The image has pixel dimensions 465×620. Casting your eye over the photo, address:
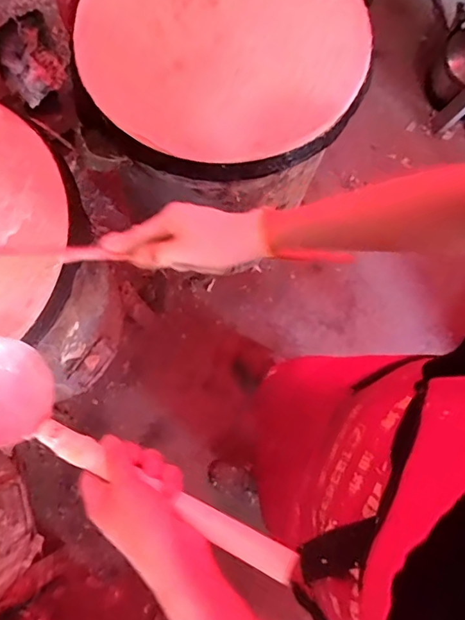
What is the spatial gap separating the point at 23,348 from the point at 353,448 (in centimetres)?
31.4

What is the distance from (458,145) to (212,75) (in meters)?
1.23

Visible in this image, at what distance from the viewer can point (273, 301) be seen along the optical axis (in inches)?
54.59

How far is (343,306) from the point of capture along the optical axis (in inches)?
55.21

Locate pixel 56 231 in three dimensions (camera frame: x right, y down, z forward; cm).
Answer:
(-20.1, -9.1, 54.5)

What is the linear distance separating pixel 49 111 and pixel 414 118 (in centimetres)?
108.3

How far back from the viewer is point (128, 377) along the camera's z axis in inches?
52.90

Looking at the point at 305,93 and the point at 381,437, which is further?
the point at 305,93

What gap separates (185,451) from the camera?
4.161ft

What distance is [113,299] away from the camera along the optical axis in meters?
0.91

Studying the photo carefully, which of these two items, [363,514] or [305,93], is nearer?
[363,514]

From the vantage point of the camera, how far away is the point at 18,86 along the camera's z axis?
993mm

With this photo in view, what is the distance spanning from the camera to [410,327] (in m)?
1.43

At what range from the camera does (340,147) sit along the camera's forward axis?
150.1 cm

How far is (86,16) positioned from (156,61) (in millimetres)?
118

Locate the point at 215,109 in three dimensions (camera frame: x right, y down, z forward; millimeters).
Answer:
(-24, -248, 606)

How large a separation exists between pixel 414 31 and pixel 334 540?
1678 millimetres

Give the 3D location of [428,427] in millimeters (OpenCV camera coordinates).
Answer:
(109, 66, 300)

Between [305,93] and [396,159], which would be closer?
[305,93]

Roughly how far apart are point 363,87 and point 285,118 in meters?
0.11

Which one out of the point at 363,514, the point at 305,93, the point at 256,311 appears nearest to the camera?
the point at 363,514

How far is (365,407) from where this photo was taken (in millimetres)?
490

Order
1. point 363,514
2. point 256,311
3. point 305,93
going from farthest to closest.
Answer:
point 256,311 > point 305,93 > point 363,514
